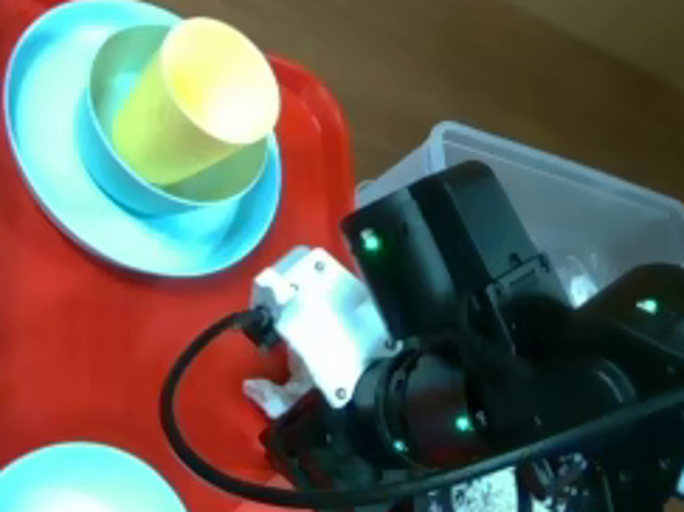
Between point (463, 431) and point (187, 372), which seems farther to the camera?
point (187, 372)

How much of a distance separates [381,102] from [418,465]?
385 mm

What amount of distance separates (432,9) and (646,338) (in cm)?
56.2

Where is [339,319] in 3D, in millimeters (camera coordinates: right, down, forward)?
(-1, 30, 442)

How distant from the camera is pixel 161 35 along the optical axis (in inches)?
20.96

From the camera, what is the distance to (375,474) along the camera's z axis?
16.70 inches

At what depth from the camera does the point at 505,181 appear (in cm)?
66.2

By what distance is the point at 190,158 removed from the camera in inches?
19.13

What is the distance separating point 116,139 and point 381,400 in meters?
0.210

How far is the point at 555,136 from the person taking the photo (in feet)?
2.859

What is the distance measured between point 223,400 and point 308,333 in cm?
11.2

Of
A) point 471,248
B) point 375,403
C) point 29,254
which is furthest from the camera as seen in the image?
point 29,254

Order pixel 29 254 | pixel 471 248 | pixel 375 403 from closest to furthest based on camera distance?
pixel 471 248
pixel 375 403
pixel 29 254

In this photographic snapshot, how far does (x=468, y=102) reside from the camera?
31.42 inches

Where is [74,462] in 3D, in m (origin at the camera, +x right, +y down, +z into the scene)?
(-0.124, 0.096, 0.423)

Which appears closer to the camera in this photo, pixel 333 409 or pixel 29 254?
pixel 333 409

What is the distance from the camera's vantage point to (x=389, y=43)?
0.756 meters

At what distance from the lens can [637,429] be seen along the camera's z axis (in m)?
0.313

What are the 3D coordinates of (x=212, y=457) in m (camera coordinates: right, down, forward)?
(-0.072, 0.112, 0.513)

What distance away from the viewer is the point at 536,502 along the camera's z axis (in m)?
0.663

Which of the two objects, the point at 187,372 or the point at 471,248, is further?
the point at 187,372

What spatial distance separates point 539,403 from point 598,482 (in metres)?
0.426

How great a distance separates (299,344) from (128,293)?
0.408 ft
